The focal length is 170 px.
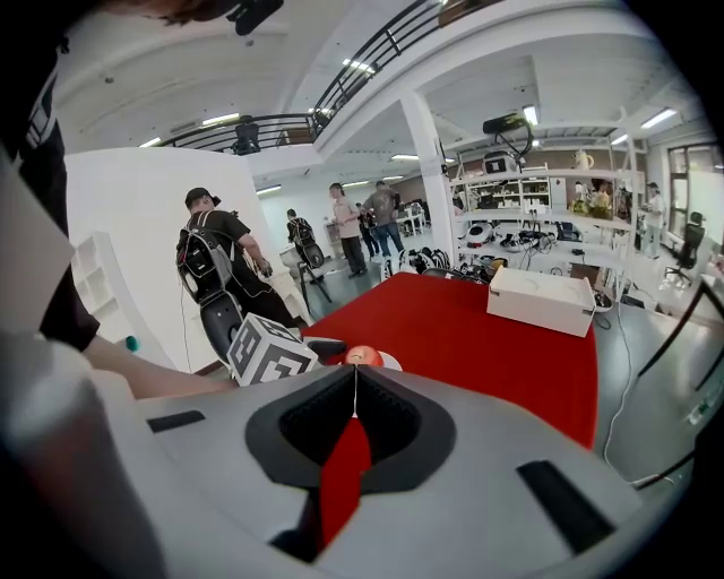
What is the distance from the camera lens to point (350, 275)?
3.341 m

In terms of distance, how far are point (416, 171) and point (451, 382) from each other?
23.418 ft

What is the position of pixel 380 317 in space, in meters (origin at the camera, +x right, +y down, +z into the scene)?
(0.060, 0.096, 0.502)

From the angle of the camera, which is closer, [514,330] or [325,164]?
[514,330]

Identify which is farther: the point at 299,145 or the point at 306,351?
the point at 299,145

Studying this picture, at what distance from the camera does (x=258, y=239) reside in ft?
5.288

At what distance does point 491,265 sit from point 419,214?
4.699m

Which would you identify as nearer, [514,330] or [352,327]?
[514,330]

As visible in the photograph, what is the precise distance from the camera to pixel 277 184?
143.37 inches

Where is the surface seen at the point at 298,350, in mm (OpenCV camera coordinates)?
(-71, 74, 180)

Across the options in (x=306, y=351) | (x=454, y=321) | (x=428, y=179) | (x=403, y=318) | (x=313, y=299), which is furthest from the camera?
(x=313, y=299)

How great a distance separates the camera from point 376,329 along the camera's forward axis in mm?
460

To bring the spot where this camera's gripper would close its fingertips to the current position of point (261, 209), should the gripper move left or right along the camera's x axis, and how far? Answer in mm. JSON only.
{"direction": "left", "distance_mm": 1077}

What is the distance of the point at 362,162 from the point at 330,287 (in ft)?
12.882

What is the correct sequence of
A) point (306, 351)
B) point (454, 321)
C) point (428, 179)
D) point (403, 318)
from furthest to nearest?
point (428, 179), point (403, 318), point (454, 321), point (306, 351)

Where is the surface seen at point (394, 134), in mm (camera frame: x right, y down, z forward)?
(741, -3319, 2998)

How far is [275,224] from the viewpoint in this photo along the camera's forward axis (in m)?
4.022

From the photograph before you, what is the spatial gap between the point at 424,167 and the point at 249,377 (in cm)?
240.0

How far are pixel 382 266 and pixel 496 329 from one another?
1820 mm

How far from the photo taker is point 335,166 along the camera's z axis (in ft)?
14.044

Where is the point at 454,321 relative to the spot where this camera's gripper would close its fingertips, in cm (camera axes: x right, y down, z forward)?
(24.1, 3.9, 28.5)

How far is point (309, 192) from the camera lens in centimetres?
436.6

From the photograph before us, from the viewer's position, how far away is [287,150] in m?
2.792

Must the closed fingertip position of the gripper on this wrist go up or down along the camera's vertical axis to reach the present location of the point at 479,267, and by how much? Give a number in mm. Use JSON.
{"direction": "up", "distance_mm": 253}

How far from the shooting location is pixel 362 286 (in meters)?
2.687

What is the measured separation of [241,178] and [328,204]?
351.7 centimetres

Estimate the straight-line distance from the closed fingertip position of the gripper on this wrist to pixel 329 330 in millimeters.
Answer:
424
